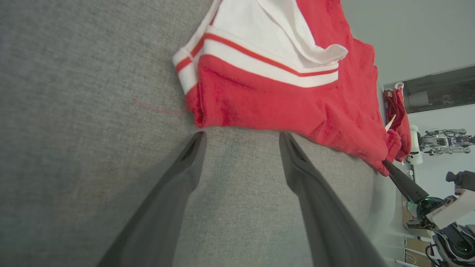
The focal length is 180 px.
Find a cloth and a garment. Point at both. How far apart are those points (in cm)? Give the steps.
Cloth: at (393, 95), depth ≈ 47.3 cm
Garment: at (277, 71), depth ≈ 12.6 cm
Gap in the image plane ≈ 39.6 cm
Depth gap = 47.3 - 12.6 = 34.7 cm
Distance = √(gap in the image plane² + depth gap²) = √(39.6² + 34.7²) = 52.7 cm
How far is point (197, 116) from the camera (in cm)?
10.1
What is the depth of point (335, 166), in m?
0.22
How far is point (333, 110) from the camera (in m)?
0.18
